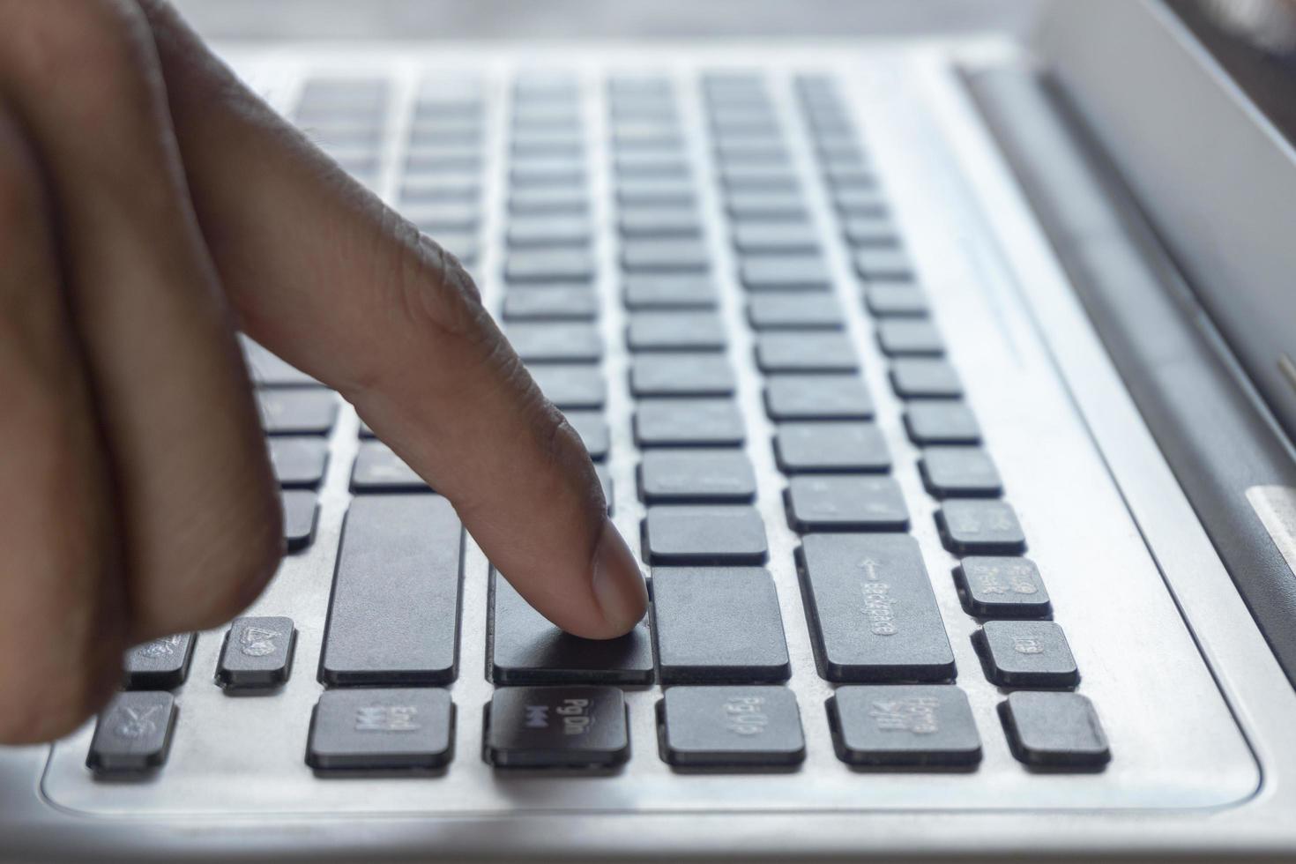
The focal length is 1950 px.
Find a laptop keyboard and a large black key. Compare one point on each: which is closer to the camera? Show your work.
Laptop keyboard: pixel (686, 458), depth ≈ 25.6 cm
Large black key: pixel (396, 593), depth ≈ 22.8 cm
Depths: 22.8 < 25.6
Closer to the camera: large black key
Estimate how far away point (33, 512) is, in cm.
18.3
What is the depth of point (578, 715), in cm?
21.1
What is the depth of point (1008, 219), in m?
0.327
